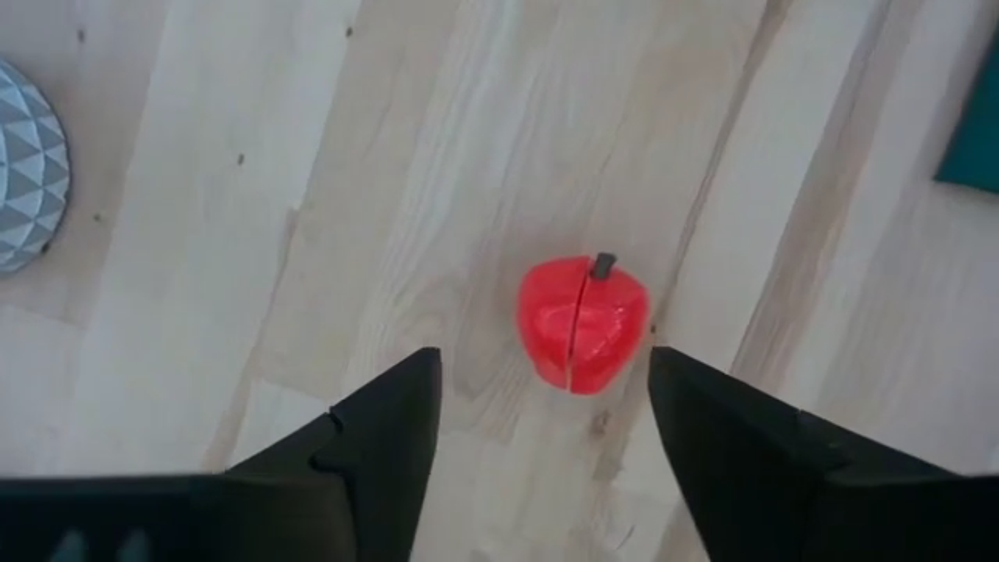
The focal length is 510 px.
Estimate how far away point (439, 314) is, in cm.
25.6
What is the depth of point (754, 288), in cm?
24.8
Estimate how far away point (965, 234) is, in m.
0.240
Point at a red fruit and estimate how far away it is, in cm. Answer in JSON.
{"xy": [581, 298], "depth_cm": 20.6}
